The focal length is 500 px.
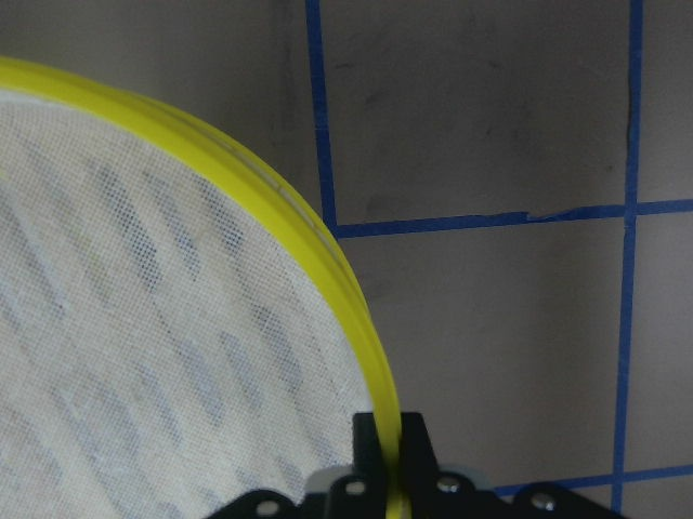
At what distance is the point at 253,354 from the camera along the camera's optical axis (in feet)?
0.525

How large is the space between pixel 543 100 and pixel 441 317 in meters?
0.181

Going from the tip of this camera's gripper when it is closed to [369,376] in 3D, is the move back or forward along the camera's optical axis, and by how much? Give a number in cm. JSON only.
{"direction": "back", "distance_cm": 3.9}

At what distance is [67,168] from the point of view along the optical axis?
0.144m

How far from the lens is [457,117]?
36.8 cm

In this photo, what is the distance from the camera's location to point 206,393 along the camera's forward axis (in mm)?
164

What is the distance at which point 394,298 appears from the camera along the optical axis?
1.288ft

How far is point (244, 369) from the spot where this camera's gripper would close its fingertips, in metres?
0.052

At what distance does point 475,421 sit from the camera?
0.419 m

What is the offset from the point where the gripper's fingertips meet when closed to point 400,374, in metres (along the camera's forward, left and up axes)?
(0.246, -0.027, -0.036)

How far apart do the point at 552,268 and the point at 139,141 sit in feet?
1.114

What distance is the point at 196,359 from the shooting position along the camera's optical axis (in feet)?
0.530

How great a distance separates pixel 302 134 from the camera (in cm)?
36.3

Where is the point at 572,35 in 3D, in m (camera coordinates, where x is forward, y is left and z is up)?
(0.362, -0.159, 0.161)

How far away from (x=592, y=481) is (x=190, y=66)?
472 mm

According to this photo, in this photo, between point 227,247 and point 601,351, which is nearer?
point 227,247

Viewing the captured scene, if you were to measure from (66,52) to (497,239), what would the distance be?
33.8 cm

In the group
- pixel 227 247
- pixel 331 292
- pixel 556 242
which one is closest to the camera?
pixel 331 292

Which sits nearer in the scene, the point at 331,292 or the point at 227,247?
the point at 331,292

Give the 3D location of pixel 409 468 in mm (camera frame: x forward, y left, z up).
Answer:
(124, -14, -53)

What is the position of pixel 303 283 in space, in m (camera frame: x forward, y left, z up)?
(0.148, 0.015, -0.008)

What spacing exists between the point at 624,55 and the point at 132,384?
389 millimetres

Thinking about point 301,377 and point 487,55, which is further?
point 487,55

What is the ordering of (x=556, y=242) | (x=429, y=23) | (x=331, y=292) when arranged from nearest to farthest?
1. (x=331, y=292)
2. (x=429, y=23)
3. (x=556, y=242)

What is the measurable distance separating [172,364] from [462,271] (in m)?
0.273

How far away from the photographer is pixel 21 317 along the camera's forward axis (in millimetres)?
156

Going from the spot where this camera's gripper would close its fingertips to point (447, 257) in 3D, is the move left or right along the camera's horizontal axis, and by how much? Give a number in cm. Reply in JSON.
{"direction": "right", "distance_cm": 6.3}
